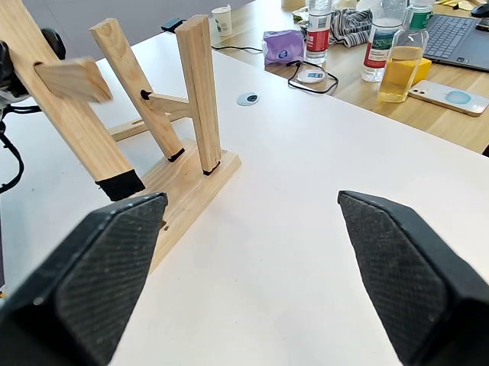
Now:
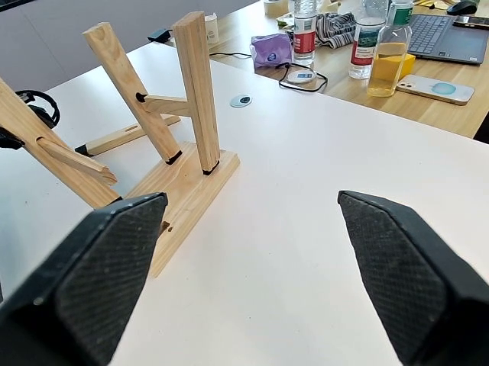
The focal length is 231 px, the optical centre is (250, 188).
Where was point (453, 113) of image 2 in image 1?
[465, 125]
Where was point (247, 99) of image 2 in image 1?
[255, 97]
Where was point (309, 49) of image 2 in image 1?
[322, 48]
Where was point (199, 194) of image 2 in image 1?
[198, 194]
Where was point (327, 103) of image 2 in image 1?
[335, 106]
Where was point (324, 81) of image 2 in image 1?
[335, 82]
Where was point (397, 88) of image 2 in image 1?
[409, 94]
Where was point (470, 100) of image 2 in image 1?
[484, 111]
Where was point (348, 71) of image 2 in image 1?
[360, 72]
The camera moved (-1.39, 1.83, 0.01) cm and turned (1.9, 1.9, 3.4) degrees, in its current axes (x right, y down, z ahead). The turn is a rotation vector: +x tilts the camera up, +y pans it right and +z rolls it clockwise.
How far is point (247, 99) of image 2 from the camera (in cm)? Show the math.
In image 1: (255, 97)
Lens distortion: small
With the camera's turn undone = (255, 97) rotated by (-1.9, -1.9, -3.4) degrees = (242, 106)
Shift in y = 106 − 99 = 7 px, too small to triangulate
Depth ≈ 60.1 cm
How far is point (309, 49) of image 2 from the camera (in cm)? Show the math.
In image 1: (322, 48)
Lens distortion: small
With the camera's turn undone = (322, 48) rotated by (-1.9, -1.9, -3.4) degrees = (304, 56)
Shift in y = 56 − 49 = 7 px, too small to triangulate
Depth ≈ 67.3 cm
